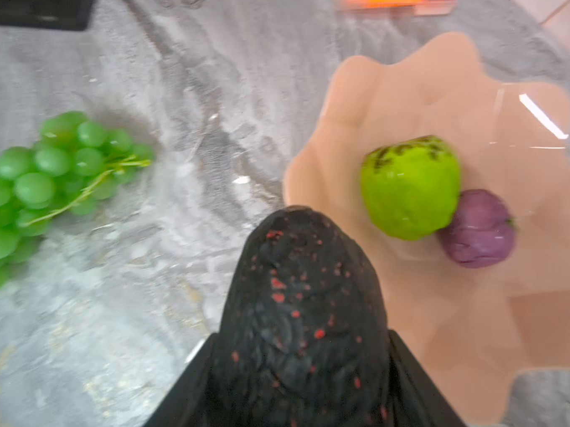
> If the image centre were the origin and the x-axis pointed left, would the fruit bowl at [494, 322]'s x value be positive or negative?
Negative
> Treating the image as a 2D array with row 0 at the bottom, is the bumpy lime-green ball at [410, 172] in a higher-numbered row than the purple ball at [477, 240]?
Yes
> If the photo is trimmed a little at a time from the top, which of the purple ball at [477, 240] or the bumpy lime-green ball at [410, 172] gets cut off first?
The bumpy lime-green ball
